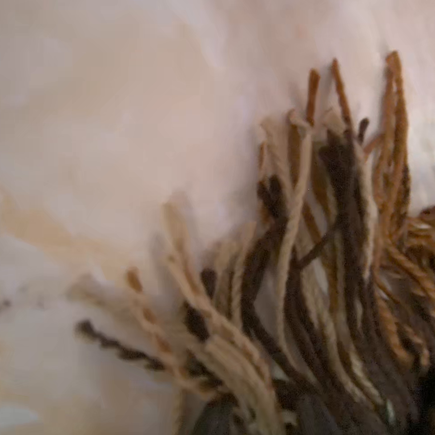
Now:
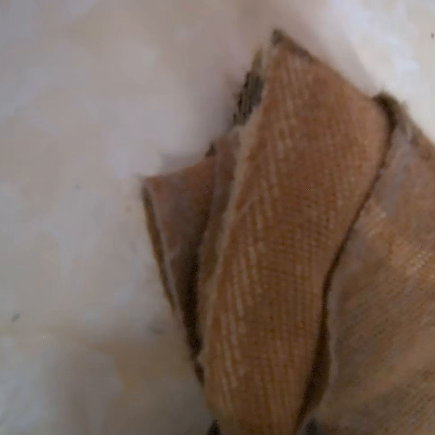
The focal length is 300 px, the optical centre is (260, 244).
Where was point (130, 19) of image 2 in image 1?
out of view
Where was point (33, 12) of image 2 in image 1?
out of view
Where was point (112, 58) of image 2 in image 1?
out of view
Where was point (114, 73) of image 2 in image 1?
out of view
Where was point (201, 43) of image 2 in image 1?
out of view
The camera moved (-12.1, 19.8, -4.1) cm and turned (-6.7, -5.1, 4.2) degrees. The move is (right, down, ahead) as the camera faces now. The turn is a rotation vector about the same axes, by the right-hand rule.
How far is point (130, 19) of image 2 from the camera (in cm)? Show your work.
Match in image 1: out of view, so can't triangulate
Depth: about 7.5 cm
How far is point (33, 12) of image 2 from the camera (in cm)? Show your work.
Match in image 1: out of view, so can't triangulate
Depth: about 6.6 cm
